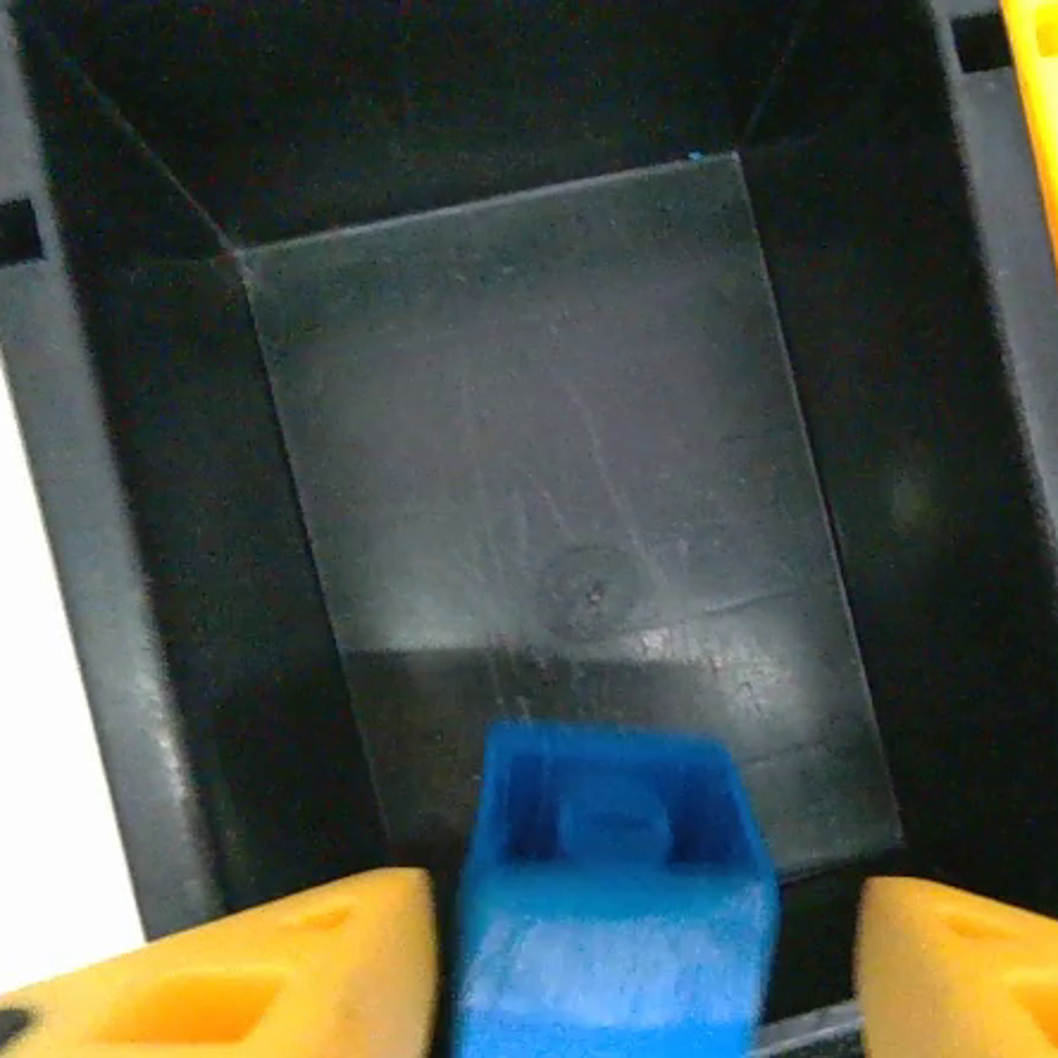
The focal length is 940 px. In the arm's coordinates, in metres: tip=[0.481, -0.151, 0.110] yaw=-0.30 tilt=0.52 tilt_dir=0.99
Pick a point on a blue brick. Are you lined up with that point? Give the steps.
Blue brick: pixel (608, 930)
Where the gripper would land: (641, 908)
Error right in the image ~ -0.004 m
Error up in the image ~ -0.002 m
Image right, in the arm's axes = (cos(yaw), sin(yaw)) = (cos(-0.30), sin(-0.30)) = (0.955, -0.296)
Image up, in the arm's axes = (-sin(yaw), cos(yaw)) = (0.296, 0.955)
Move = error right * image right + error up * image up = -0.004 * (0.955, -0.296) + (-0.002) * (0.296, 0.955) = (-0.004, -0.001) m
Target = tip + move = (0.481, -0.151) + (-0.004, -0.001) = (0.477, -0.152) m
Length of the move = sqrt((-0.004)**2 + (-0.001)**2) = 0.004 m
Lined up (within 0.02 m)? 0.004 < 0.02, so yes
